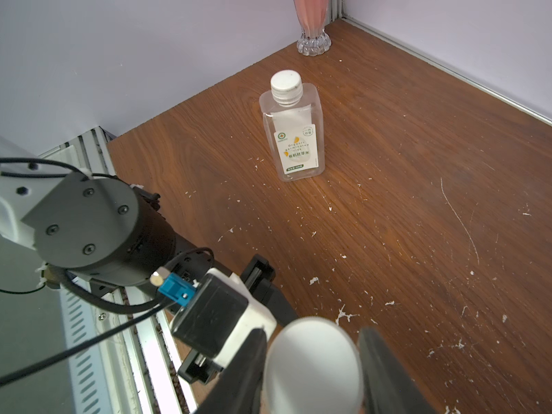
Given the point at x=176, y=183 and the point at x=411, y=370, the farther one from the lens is the point at x=176, y=183.
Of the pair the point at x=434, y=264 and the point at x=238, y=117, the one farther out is the point at x=238, y=117.
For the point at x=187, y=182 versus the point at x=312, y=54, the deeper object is the point at x=312, y=54.
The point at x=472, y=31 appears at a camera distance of 42.9 cm.
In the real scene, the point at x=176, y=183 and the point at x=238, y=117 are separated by 19.3 cm, point to point.
